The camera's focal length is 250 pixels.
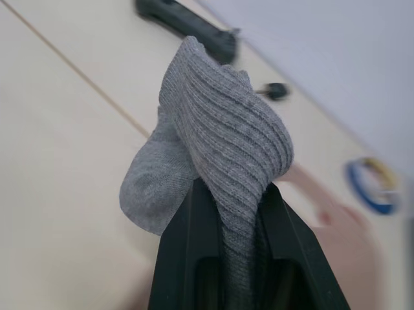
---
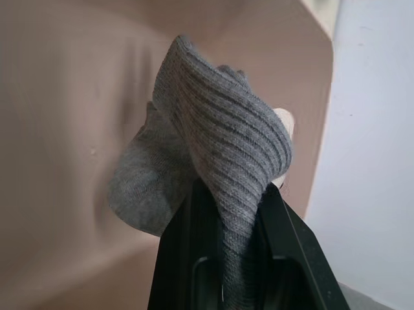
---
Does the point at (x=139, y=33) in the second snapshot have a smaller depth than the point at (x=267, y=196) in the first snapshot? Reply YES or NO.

NO

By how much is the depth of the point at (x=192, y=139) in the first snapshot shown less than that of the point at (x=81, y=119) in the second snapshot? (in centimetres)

6

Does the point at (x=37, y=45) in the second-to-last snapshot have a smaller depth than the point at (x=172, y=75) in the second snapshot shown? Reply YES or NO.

NO

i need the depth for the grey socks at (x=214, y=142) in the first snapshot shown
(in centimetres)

7

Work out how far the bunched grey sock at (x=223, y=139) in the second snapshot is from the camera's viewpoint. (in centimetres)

7

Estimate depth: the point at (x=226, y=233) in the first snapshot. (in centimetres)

7

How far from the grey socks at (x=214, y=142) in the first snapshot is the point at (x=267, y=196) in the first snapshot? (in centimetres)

2

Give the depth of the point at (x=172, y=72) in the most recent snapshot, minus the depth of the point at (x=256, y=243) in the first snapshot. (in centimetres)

2

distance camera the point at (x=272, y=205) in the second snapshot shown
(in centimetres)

7

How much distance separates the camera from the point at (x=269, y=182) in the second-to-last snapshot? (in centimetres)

7

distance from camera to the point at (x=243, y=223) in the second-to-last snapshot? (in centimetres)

6

